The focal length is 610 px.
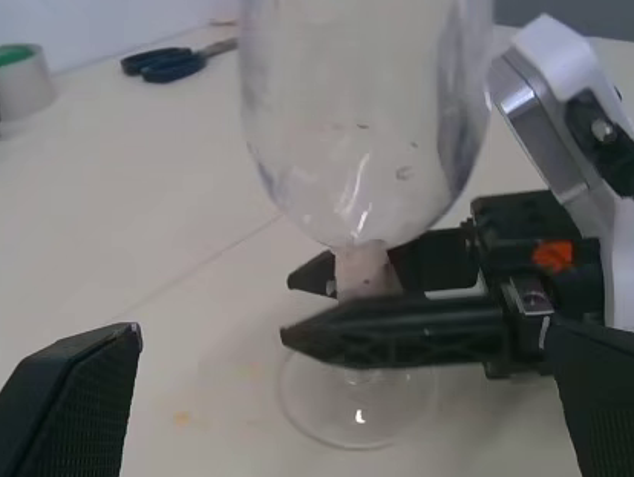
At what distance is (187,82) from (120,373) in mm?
612

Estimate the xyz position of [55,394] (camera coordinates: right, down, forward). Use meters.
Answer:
(-0.031, 0.018, 0.068)

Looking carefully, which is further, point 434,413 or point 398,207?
point 434,413

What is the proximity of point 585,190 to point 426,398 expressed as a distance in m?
0.13

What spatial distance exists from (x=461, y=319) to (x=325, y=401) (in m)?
0.10

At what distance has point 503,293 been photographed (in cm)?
18.9

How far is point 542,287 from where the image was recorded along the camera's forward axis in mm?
190

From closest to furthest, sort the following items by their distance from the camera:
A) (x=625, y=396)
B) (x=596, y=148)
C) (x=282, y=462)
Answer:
(x=625, y=396), (x=596, y=148), (x=282, y=462)

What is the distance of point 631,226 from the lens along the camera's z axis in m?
0.17

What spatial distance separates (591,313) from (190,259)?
0.803ft

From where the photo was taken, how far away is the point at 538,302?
0.18 m

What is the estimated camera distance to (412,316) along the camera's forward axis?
0.19 metres

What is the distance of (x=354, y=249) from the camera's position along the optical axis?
187 millimetres

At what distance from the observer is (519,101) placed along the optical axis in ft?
0.54

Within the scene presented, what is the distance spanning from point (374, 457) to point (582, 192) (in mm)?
132

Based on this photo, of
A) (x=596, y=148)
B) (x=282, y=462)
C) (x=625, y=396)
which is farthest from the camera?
(x=282, y=462)

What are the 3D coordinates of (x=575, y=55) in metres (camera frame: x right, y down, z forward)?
(0.065, -0.046, 0.156)

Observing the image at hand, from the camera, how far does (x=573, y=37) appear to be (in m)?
0.16

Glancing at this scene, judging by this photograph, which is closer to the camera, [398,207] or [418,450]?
[398,207]

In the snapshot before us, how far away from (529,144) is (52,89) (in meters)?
0.61

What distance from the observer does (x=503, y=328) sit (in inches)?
7.35

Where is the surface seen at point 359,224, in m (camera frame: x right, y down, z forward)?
(0.012, -0.004, 0.176)
